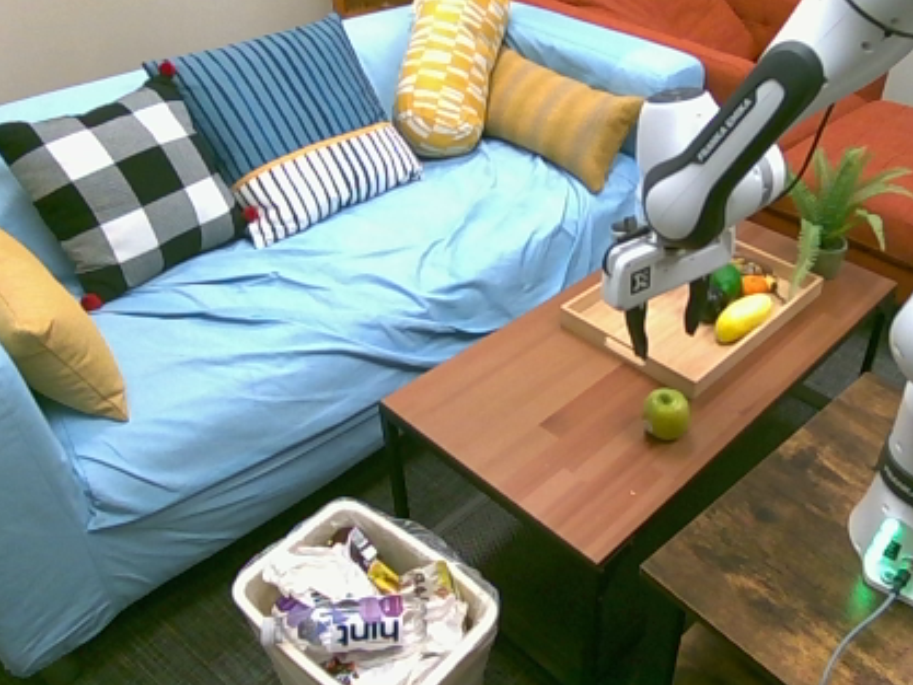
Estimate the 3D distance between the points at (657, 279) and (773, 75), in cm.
35.4
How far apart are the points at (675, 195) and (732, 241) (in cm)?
27.0
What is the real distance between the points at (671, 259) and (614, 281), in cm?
8.8
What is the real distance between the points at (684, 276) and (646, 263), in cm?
7.2
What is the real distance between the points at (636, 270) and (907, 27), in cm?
42.3
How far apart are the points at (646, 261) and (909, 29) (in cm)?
41.2
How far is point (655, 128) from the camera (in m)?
0.982
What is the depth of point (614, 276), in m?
1.052
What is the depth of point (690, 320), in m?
1.187
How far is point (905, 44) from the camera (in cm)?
76.5
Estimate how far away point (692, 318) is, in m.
1.181
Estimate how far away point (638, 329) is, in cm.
112.4
